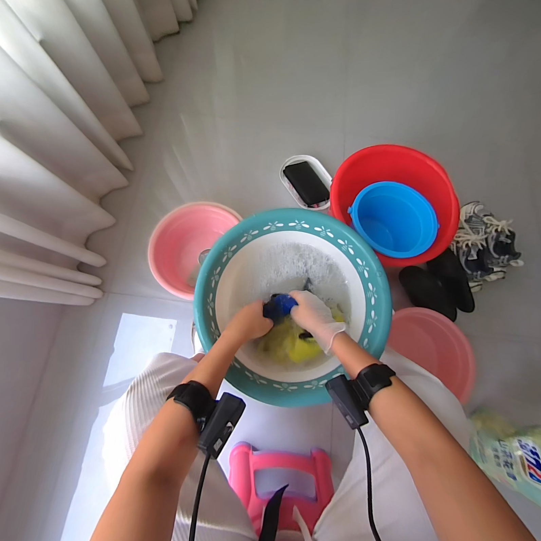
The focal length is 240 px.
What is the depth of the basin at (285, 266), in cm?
51.0
